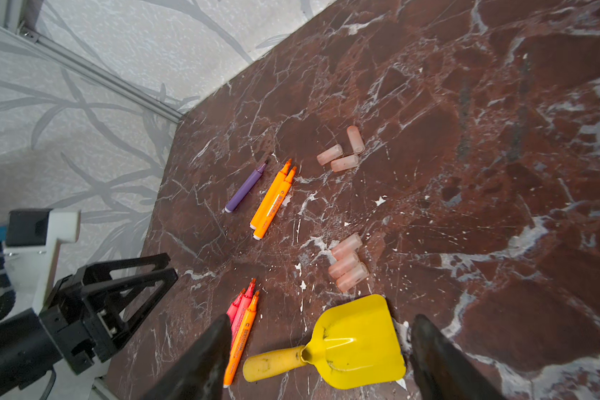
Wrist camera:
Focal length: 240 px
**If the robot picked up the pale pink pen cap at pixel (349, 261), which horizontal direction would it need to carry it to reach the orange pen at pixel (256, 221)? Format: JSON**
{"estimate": "left"}

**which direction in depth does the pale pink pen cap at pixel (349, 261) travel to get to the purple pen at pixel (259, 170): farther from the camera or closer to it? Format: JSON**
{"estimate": "farther"}

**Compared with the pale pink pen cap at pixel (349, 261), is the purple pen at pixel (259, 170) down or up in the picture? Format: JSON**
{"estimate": "up"}

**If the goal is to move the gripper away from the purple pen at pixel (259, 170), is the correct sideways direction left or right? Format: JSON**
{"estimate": "right"}

